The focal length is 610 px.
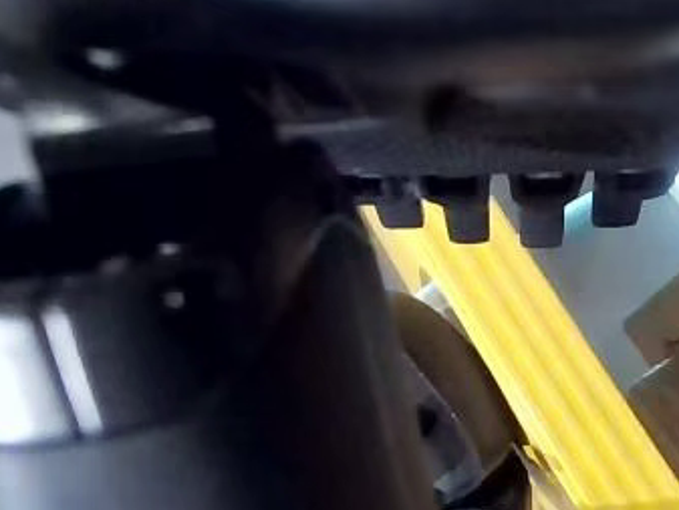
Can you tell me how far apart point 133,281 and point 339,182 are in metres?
0.025

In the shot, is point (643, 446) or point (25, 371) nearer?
point (25, 371)

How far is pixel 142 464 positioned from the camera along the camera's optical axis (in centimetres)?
5.0

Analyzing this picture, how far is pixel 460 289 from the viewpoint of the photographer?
11.55 inches

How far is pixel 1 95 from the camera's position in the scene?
0.066 meters

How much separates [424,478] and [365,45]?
48 millimetres

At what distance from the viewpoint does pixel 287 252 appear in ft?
0.186

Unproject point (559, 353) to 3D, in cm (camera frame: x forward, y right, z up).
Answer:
(27.9, 10.5, -4.8)

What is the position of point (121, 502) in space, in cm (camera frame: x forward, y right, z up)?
(5.0, -1.7, -2.0)

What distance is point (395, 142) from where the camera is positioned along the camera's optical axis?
2.58 inches

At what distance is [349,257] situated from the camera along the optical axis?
0.062 m

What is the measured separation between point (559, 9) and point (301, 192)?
28 millimetres

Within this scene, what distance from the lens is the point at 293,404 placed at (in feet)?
0.175

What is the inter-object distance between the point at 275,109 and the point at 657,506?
11.16 inches

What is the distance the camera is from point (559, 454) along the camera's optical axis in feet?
0.891

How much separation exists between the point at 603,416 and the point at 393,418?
24.6 centimetres

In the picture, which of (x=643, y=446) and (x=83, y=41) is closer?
(x=83, y=41)

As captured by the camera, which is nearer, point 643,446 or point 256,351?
point 256,351

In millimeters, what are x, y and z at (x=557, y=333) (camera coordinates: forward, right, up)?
(281, 104, -38)

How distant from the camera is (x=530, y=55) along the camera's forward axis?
0.173ft
